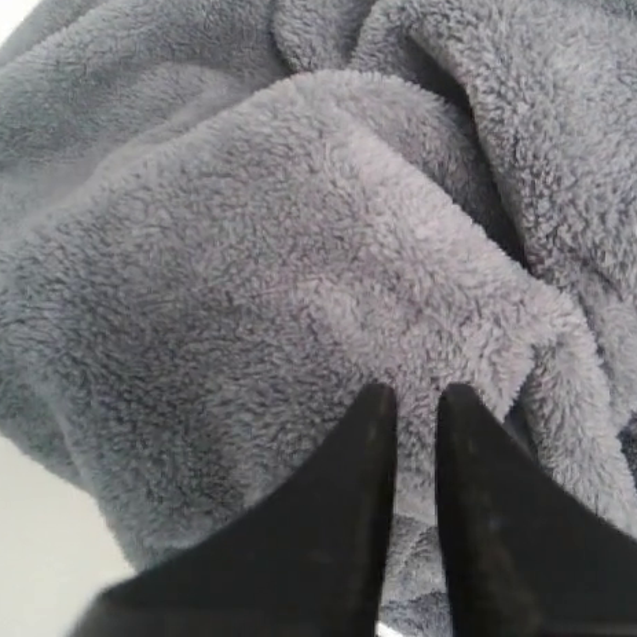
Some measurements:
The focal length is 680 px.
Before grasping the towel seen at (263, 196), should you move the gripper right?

no

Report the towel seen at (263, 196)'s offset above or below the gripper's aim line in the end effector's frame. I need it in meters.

0.036 m up

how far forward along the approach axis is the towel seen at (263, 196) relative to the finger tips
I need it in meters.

0.058 m

